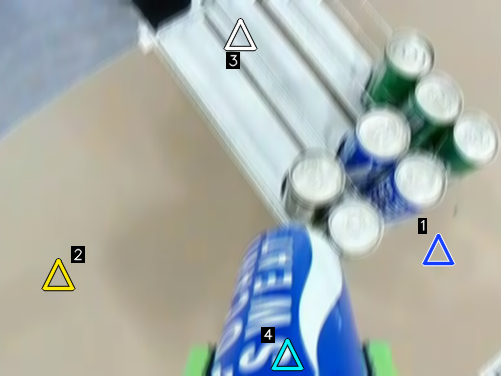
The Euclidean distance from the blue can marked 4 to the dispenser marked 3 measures 53 cm.
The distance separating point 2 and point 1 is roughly 46 cm.
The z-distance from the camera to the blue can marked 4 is 11 cm.
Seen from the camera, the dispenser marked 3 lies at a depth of 58 cm.
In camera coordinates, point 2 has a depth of 52 cm.
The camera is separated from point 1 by 53 cm.
